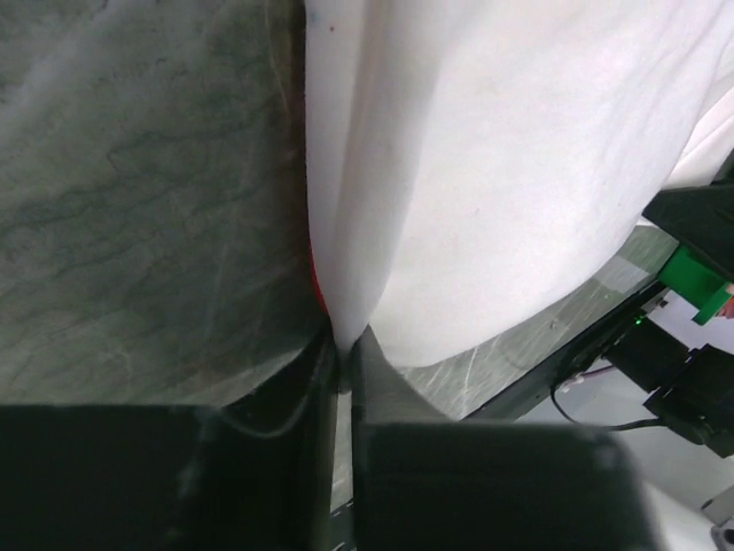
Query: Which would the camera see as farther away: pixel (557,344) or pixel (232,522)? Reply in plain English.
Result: Of the pair pixel (557,344) and pixel (232,522), the one farther out is pixel (557,344).
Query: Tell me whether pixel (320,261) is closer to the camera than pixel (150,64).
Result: nope
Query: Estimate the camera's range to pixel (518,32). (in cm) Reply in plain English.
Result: From the viewpoint of this photo, pixel (518,32) is 10.4 centimeters away.
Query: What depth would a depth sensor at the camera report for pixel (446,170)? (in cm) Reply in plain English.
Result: From where the picture was taken, pixel (446,170) is about 12.4 centimeters away.
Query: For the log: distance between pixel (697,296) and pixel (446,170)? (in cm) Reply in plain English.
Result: As the crow flies, pixel (697,296) to pixel (446,170) is 43.3 centimeters.
